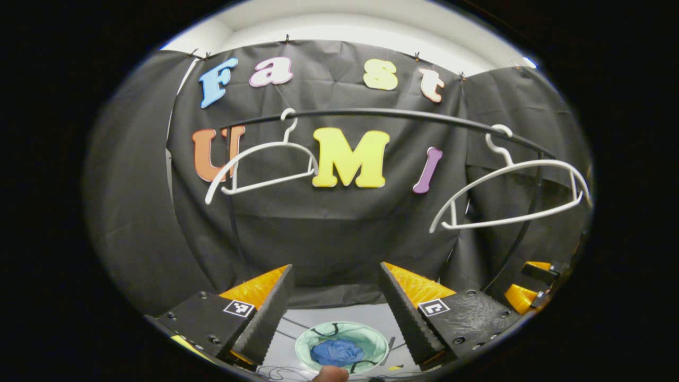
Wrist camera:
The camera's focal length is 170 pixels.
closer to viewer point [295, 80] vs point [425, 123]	Point [295, 80].
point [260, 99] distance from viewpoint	565mm.
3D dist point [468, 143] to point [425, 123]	312mm.
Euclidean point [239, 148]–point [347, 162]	486mm.
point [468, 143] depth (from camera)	716mm.
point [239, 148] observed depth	632mm.
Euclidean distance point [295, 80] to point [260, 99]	174mm.
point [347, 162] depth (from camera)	706mm.
